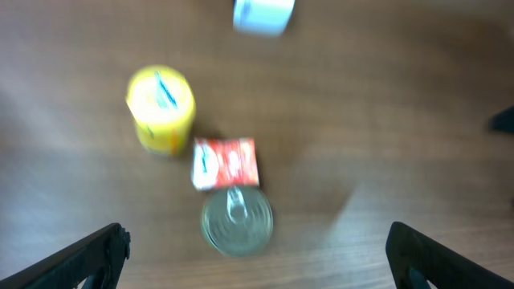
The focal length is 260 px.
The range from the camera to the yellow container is 224 mm.
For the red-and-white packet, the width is 71 mm.
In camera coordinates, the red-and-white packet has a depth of 291 mm.
